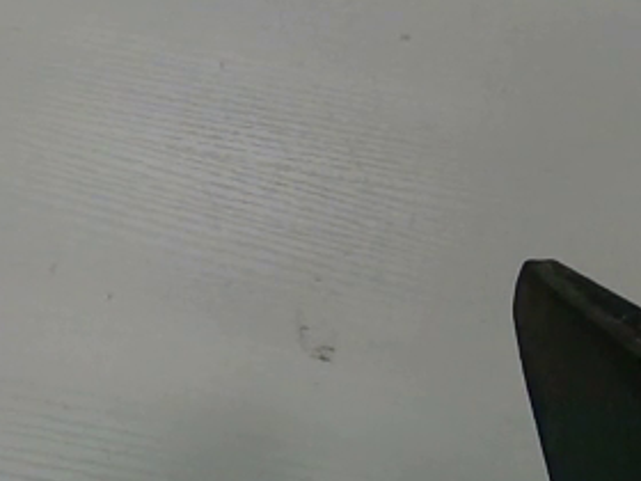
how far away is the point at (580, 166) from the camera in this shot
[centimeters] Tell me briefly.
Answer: About 35.9cm from the camera.
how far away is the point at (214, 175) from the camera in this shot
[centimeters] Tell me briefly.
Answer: About 34.7cm from the camera.
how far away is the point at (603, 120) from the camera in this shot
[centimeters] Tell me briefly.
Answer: About 36.1cm from the camera.
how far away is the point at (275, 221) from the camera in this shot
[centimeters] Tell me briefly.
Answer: About 34.8cm from the camera.
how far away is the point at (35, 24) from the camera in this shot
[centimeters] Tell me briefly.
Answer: About 34.6cm from the camera.
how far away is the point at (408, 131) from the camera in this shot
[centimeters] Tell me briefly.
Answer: About 35.5cm from the camera.
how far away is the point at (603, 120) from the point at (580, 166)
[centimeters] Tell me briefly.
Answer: Around 2.1cm.
